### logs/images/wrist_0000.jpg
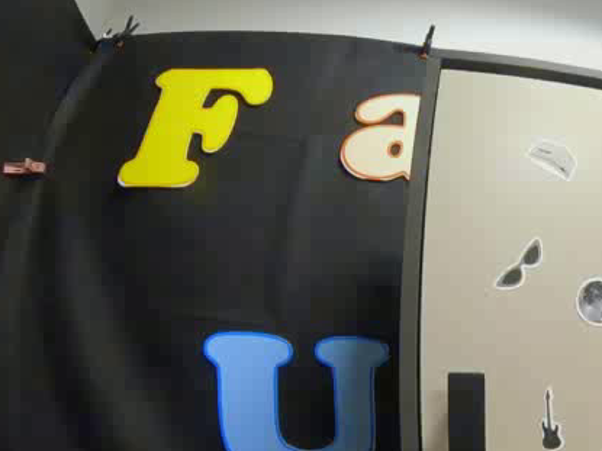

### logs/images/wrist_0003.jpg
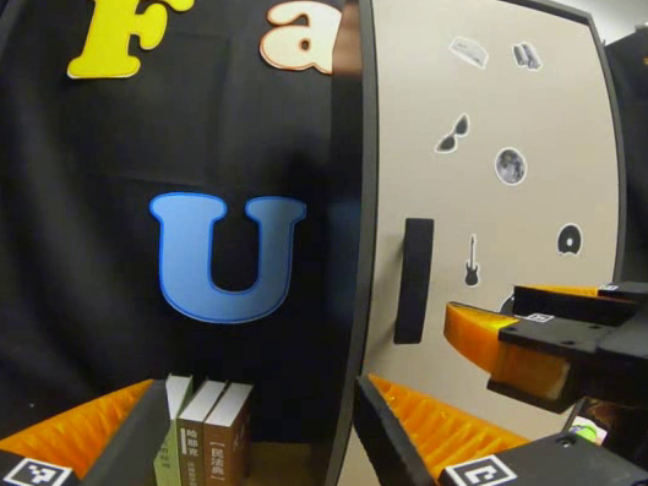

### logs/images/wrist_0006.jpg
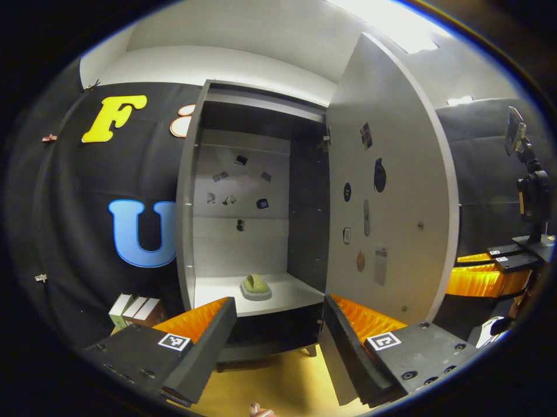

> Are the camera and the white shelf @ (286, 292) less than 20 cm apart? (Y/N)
N
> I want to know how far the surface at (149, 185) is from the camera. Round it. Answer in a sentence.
The surface at (149, 185) sits about 64 cm away.
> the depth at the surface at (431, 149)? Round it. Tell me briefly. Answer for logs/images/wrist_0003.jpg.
Roughly 42 cm.
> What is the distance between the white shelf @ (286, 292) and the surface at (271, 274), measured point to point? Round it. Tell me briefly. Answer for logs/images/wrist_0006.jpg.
Straight line: 19 cm.
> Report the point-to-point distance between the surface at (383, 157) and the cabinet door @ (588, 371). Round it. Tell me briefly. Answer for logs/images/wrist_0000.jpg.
Roughly 70 cm.
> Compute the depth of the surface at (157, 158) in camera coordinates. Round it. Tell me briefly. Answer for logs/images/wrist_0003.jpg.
Depth: 75 cm.
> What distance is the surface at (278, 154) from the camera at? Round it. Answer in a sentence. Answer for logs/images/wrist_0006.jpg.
Its depth is about 73 cm.
